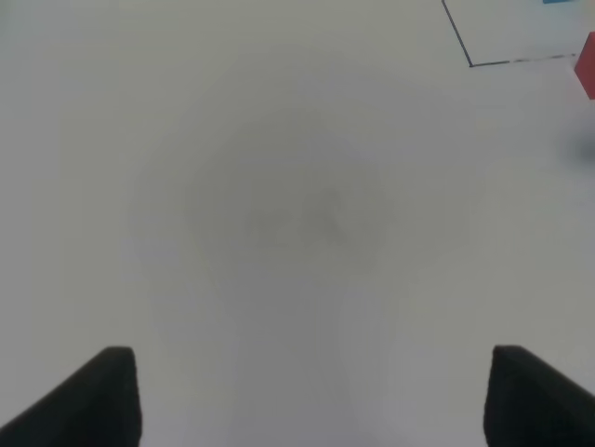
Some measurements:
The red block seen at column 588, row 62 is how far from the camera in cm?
48.8 cm

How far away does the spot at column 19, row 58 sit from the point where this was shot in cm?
54.7 cm

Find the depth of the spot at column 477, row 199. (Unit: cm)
43.2 cm

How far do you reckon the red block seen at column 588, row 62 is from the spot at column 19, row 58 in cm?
51.9 cm

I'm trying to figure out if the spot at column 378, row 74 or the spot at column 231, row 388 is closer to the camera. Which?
the spot at column 231, row 388

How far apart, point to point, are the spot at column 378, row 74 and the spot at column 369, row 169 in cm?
11.4 cm

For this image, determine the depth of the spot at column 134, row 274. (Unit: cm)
40.4 cm

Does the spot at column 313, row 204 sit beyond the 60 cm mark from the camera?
no

